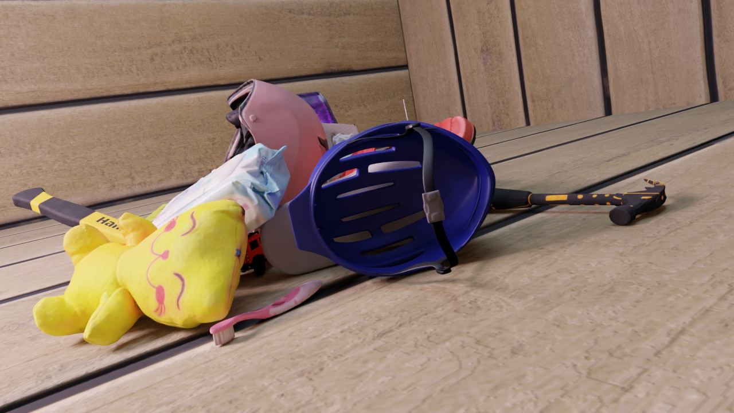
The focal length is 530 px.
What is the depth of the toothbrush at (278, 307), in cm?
46.7
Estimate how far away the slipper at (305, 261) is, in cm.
64.1
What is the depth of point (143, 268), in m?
0.454
